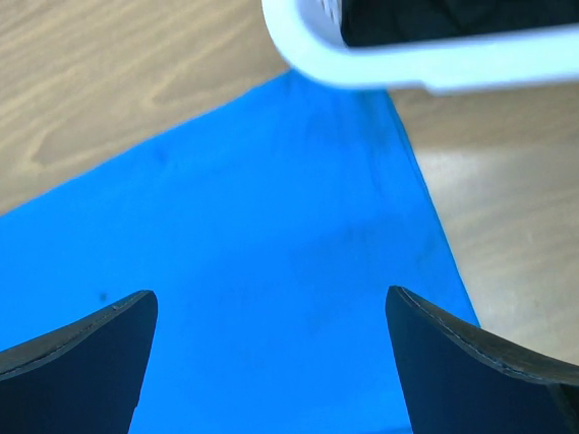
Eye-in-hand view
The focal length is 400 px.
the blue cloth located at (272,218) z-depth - 27cm
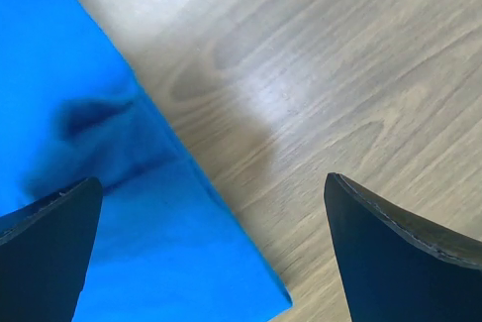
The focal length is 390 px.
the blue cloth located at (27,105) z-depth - 16cm
